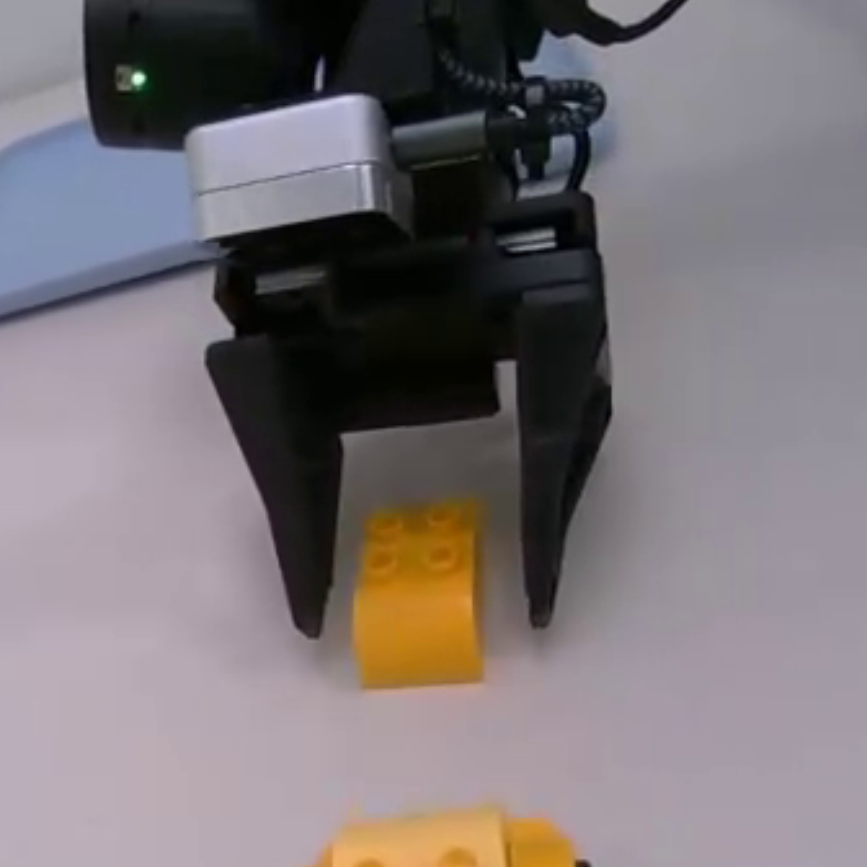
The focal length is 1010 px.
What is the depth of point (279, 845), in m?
0.24
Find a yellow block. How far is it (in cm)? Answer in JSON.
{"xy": [416, 589], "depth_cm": 25.5}
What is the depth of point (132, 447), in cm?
38.6
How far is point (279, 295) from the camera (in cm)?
25.5
